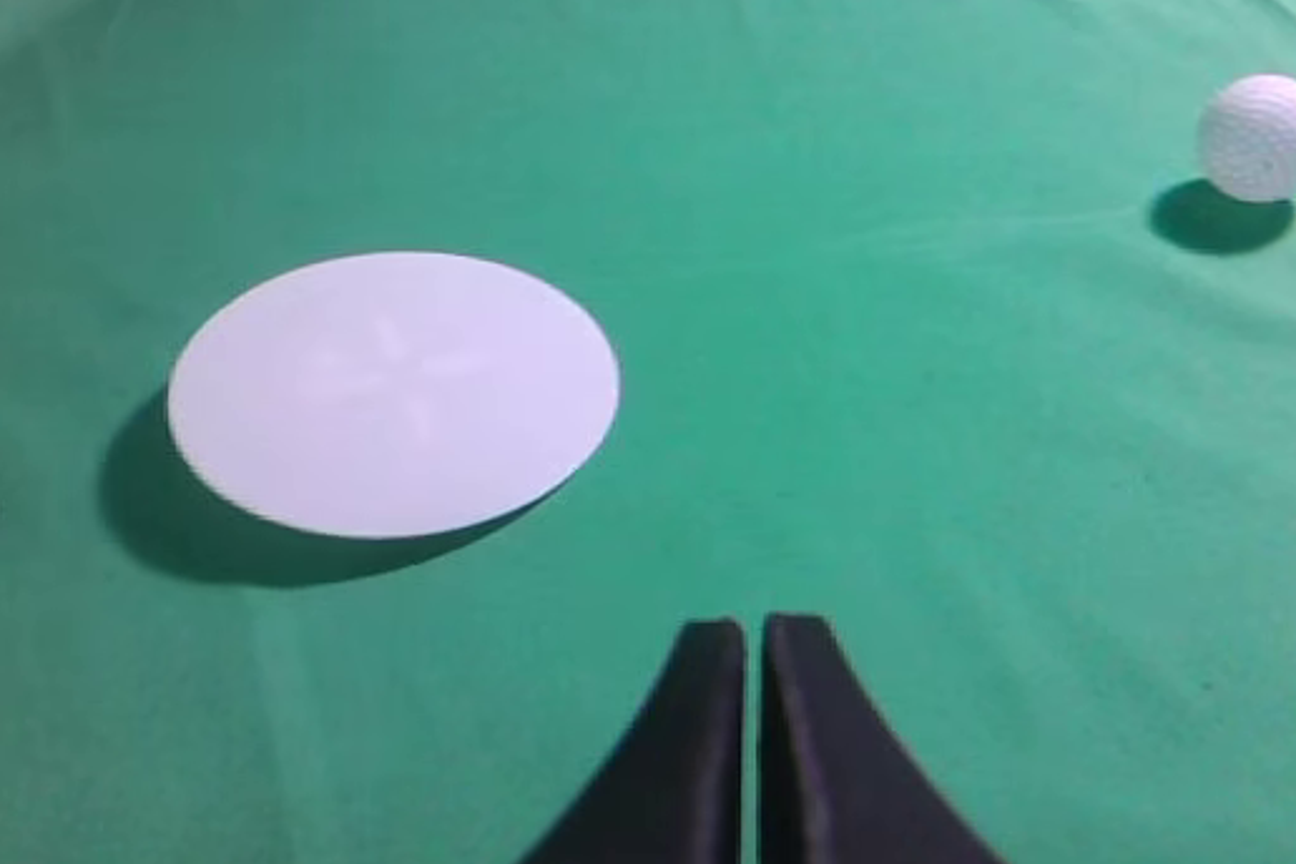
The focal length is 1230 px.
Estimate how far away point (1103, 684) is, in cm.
26.6
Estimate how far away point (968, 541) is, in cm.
29.8
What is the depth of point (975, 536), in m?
0.30
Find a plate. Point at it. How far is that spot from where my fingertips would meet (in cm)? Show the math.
Where the fingertips would meet: at (759, 712), depth ≈ 12.0 cm
Plate: at (398, 393), depth ≈ 33.8 cm
Ahead = object depth − fingertip depth = 33.8 − 12.0 = 21.8 cm
Right of the fingertips ≈ -9.5 cm
Down from the fingertips ≈ -3.0 cm
Total distance = √(ahead² + right² + down²) = √(21.8² + (-9.5)² + (-3.0)²) = 24.0 cm
